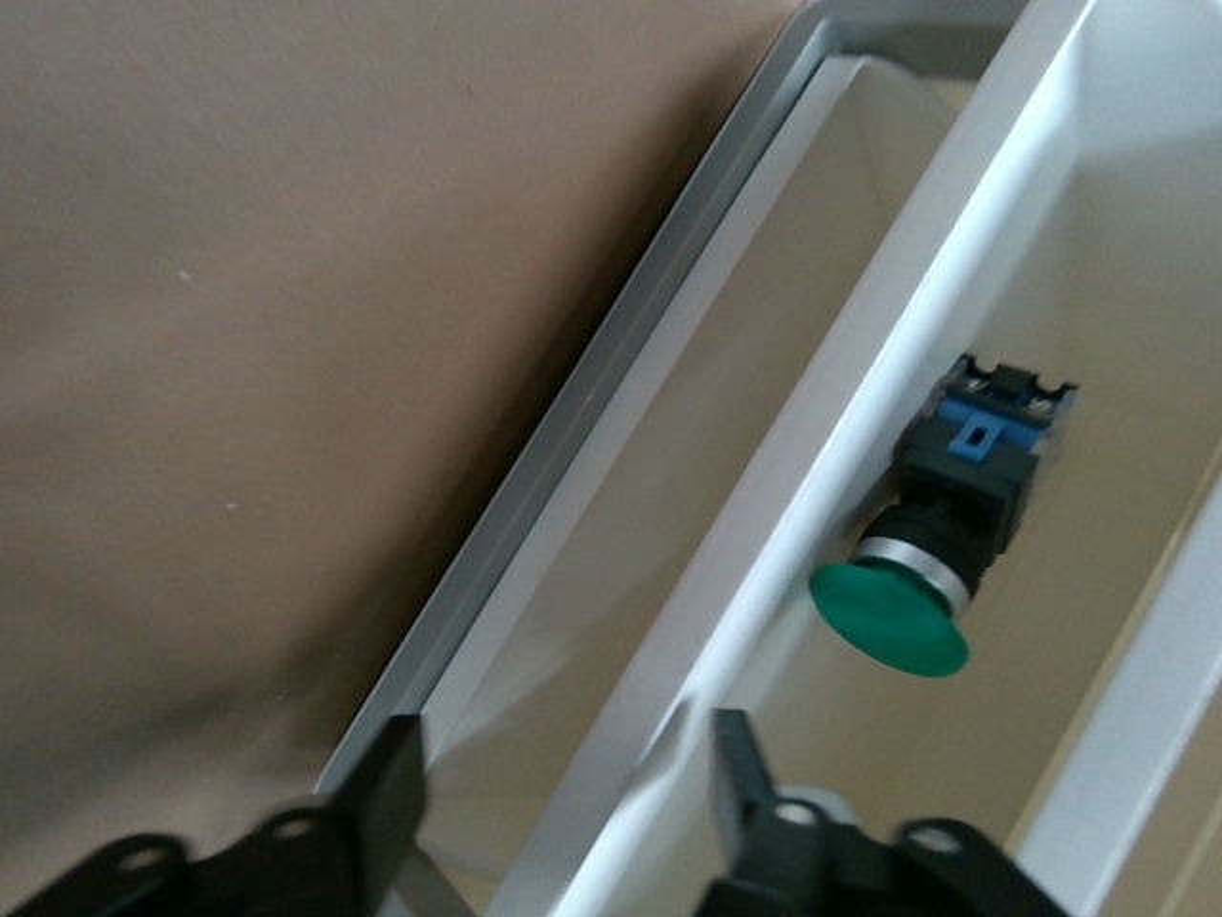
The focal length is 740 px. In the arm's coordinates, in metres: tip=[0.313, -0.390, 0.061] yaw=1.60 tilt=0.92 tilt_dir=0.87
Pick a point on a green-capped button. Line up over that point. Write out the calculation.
Green-capped button: pixel (884, 610)
Going straight down, the gripper lands at: (570, 746)
Offset right in the image ≈ 0.069 m
Offset up in the image ≈ 0.017 m
Image right, in the arm's axes = (cos(yaw), sin(yaw)) = (cos(1.60), sin(1.60)) = (-0.029, 1.000)
Image up, in the arm's axes = (-sin(yaw), cos(yaw)) = (-1.000, -0.029)
Move = offset right × image right + offset up × image up = 0.069 × (-0.029, 1.000) + 0.017 × (-1.000, -0.029) = (-0.019, 0.069) m
New position = tip + move = (0.313, -0.390) + (-0.019, 0.069) = (0.294, -0.321) m
Length of the move = √((-0.019)² + 0.069²) = 0.072 m
Lined up before the move (within 0.02 m)? 0.072 ≥ 0.02, so no
